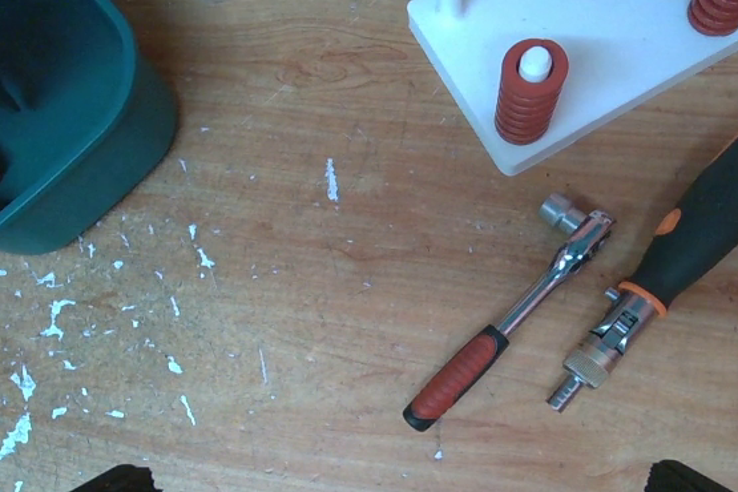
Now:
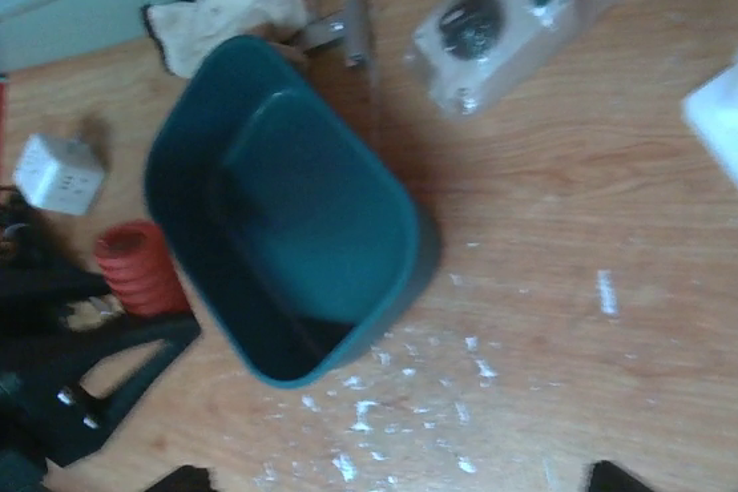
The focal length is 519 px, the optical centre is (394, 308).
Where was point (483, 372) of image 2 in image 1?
[203, 262]
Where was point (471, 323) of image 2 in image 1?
[195, 210]
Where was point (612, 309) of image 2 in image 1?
[336, 195]
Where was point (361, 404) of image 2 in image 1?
[56, 305]
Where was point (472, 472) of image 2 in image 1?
[181, 373]
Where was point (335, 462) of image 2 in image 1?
[14, 377]
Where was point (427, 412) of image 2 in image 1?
[136, 309]
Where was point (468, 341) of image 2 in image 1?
[191, 228]
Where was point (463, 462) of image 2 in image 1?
[172, 362]
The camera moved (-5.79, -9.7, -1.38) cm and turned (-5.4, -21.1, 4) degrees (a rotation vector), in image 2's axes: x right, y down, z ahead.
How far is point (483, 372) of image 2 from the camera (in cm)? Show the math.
Same point in image 1: (203, 262)
Lens distortion: small
Corrected for the turn = (203, 262) rotated by (5.4, 21.1, -4) degrees = (397, 222)
Shift in y = 222 − 372 = -150 px
Pixels from centre = 222 − 308 = -86 px
Depth = (focal length × move down − pixels from centre × move ahead) ÷ shift = (519 × (-9.7) − (-86) × (-1.38)) ÷ (-150) = (-5034.3 − 118.68) ÷ (-150) = -5152.98 ÷ (-150) = 34.4 cm
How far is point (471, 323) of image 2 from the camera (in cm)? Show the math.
Same point in image 1: (195, 210)
Lens distortion: small
Corrected for the turn = (195, 210) rotated by (5.4, 21.1, -4) degrees = (386, 174)
Shift in y = 174 − 323 = -149 px
Pixels from centre = 174 − 308 = -134 px
Depth = (focal length × move down − pixels from centre × move ahead) ÷ shift = (519 × (-9.7) − (-134) × (-1.38)) ÷ (-149) = (-5034.3 − 184.92) ÷ (-149) = -5219.22 ÷ (-149) = 35.0 cm
